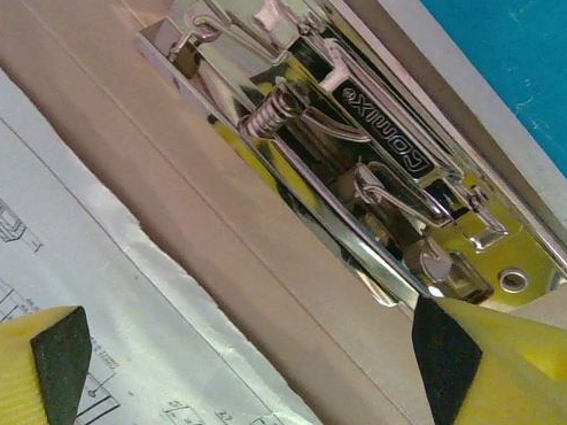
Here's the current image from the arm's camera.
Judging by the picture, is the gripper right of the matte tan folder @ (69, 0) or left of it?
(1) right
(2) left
(1)
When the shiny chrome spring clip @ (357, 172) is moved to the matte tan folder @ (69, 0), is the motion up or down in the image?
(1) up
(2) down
(1)
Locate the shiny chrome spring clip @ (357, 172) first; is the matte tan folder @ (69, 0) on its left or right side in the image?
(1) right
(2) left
(2)
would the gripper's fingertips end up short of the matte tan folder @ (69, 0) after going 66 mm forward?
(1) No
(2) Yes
(1)
